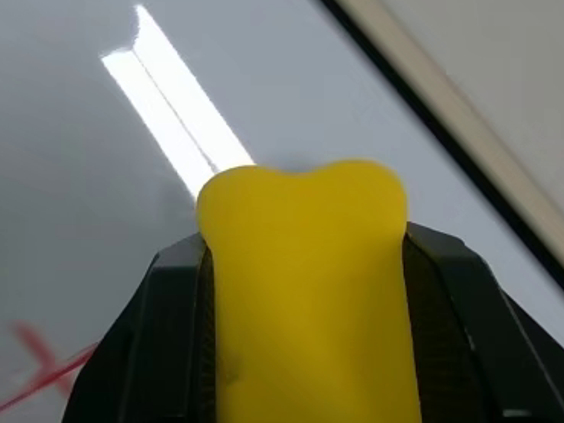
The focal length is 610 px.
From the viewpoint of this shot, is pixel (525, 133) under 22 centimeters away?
Yep
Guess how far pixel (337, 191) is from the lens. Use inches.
Approx. 3.8 inches
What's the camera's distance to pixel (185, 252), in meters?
Approx. 0.090 meters
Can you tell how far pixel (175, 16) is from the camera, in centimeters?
Approx. 12.3 centimeters
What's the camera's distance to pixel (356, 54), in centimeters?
Approx. 12.3 centimeters
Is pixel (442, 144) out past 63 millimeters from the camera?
Yep
